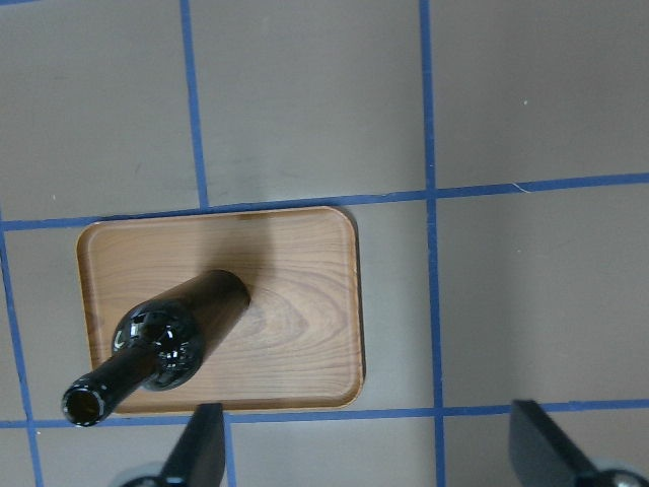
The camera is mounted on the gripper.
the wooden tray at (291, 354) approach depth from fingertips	353 millimeters
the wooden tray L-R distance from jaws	left by 53 millimeters
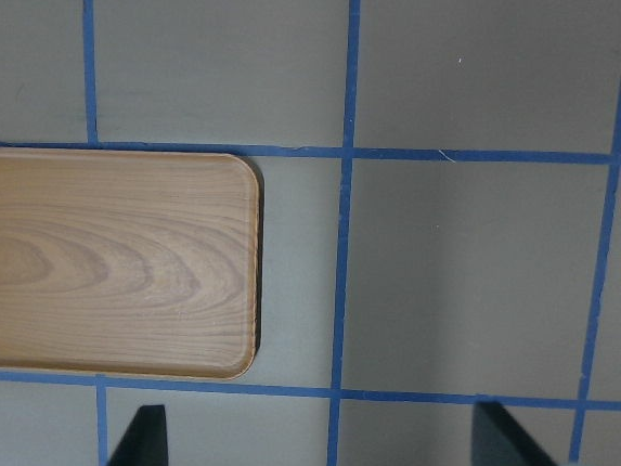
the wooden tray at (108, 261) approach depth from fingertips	336 millimeters
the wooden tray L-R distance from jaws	left by 179 millimeters
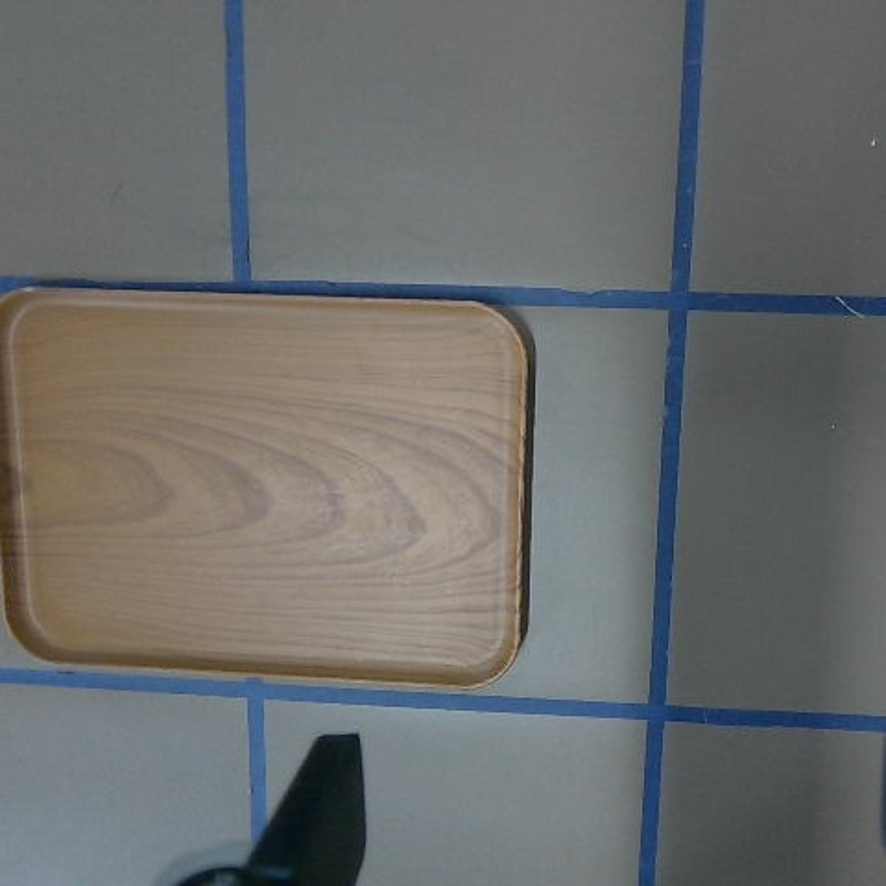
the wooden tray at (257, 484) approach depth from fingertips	334 millimeters
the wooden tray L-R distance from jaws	left by 182 millimeters
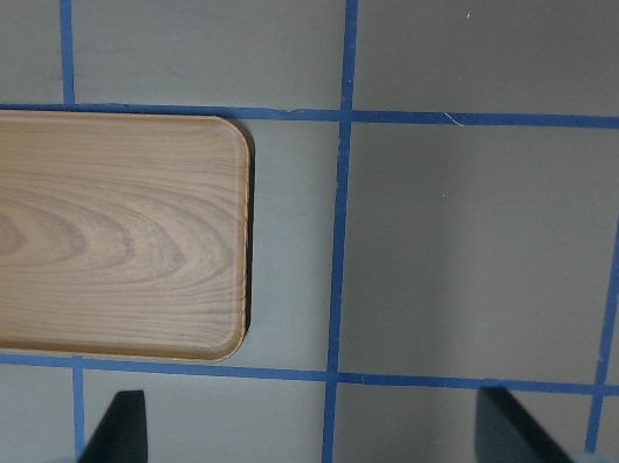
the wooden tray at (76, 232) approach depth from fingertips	334 millimeters
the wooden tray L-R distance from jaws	left by 184 millimeters
